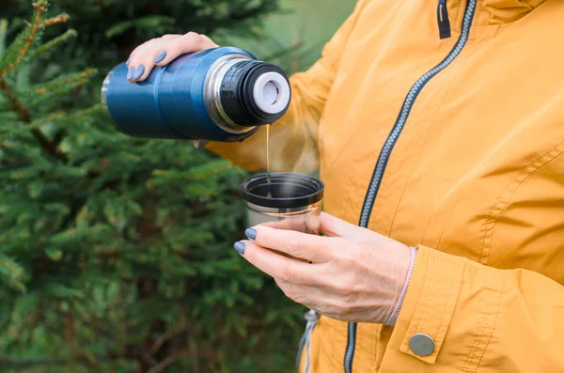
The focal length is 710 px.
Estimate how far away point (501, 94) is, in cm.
67.6
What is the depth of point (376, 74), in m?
0.783
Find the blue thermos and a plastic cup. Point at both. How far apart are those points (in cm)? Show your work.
Blue thermos: pixel (199, 98), depth ≈ 72.4 cm
Plastic cup: pixel (284, 202), depth ≈ 63.1 cm
Gap in the image plane ≈ 13.5 cm
Depth gap = 72.4 - 63.1 = 9.3 cm
Total distance = sqrt(gap in the image plane^2 + depth gap^2) = sqrt(13.5^2 + 9.3^2) = 16.4 cm
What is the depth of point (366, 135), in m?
0.768
